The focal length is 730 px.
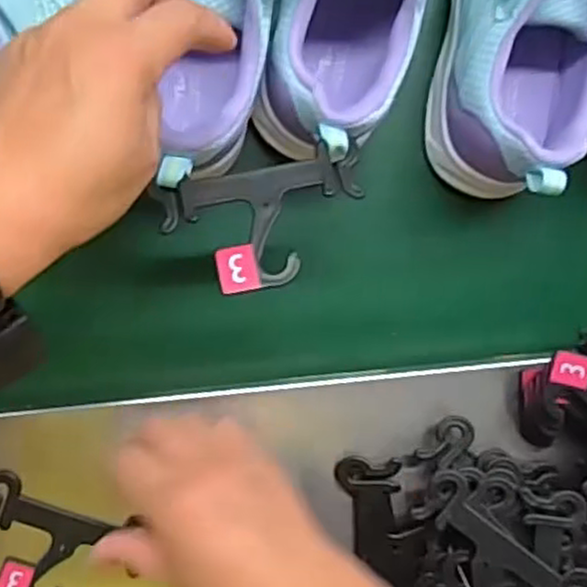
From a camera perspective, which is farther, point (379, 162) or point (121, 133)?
point (379, 162)

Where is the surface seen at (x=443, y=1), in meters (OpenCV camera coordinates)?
(0.087, -0.173, 0.454)

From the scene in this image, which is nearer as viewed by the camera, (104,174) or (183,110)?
(104,174)

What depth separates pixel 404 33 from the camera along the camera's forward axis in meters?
0.386

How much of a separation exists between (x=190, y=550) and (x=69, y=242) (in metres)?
0.159

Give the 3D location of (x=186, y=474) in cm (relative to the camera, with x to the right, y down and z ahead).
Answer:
(-5.1, 8.5, 33.7)

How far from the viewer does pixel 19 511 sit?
40.7cm

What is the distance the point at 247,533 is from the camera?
0.326 m

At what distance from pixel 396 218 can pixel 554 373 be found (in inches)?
5.01

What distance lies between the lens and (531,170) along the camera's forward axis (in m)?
0.393

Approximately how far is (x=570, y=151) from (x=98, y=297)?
10.71 inches

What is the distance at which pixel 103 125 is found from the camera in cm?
24.0

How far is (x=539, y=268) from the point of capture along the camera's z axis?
503mm

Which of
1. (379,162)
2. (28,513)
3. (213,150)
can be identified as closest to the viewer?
(213,150)

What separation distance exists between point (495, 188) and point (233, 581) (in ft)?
0.876

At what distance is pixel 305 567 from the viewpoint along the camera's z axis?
0.323 m

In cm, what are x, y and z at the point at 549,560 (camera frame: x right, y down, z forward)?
(13.7, 14.5, 40.8)

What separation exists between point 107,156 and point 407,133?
25.4 cm

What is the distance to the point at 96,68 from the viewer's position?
0.240 m

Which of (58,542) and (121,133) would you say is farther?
(58,542)

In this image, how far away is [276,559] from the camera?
0.323m

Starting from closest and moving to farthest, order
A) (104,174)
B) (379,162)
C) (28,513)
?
(104,174)
(28,513)
(379,162)

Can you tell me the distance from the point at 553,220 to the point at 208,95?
0.235 m
